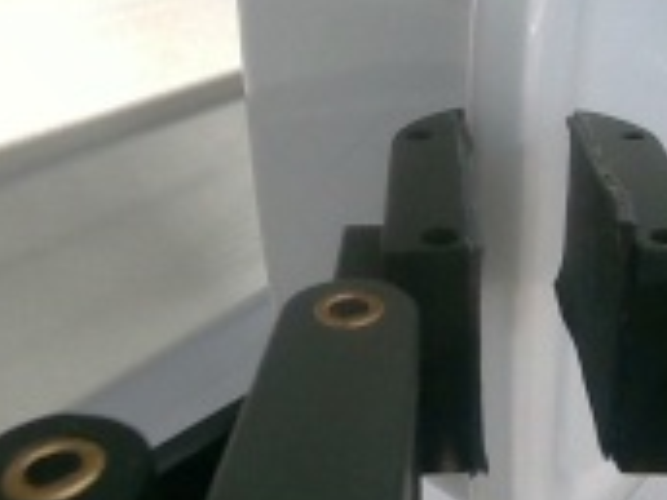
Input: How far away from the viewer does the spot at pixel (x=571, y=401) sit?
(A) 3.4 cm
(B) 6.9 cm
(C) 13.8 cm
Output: C
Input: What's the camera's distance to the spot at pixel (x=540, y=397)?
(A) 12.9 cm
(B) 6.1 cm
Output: A
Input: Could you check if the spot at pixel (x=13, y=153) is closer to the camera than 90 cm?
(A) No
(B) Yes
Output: B
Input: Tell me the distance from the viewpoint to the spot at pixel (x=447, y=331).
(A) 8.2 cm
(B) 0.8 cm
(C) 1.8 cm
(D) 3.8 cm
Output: A
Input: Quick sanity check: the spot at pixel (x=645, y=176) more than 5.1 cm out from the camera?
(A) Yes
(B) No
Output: A
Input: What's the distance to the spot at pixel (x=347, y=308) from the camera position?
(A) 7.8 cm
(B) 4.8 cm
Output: A
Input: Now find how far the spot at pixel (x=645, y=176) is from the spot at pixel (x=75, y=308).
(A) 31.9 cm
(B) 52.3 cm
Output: A
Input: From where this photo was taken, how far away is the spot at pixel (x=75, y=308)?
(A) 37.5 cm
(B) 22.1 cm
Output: A
